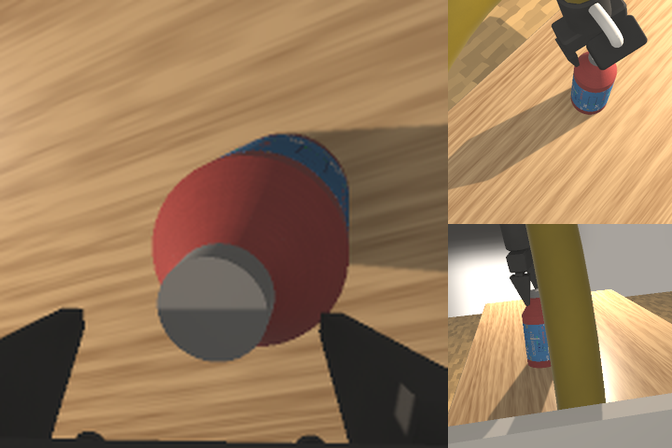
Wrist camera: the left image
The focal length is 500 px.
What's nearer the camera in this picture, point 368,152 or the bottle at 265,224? bottle at 265,224
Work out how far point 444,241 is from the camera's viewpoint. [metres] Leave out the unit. 0.266
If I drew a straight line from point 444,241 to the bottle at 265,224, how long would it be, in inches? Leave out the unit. 6.1
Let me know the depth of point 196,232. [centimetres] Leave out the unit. 15.1
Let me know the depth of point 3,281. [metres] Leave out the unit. 0.335
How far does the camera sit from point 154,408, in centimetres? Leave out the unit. 33.2
